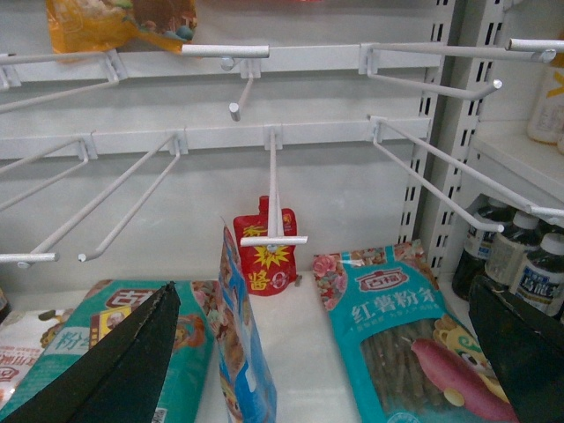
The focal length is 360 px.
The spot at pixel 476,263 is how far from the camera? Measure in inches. I'd estimate 23.8 inches.
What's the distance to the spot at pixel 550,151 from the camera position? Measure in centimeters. Around 47.9 centimeters.
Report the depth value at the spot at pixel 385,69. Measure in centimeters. 48.3 centimeters.
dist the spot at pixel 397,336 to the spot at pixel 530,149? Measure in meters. roughly 0.319 meters
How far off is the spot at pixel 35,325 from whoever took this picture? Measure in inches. Estimated at 21.3 inches.
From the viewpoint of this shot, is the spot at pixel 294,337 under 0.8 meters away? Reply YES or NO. YES
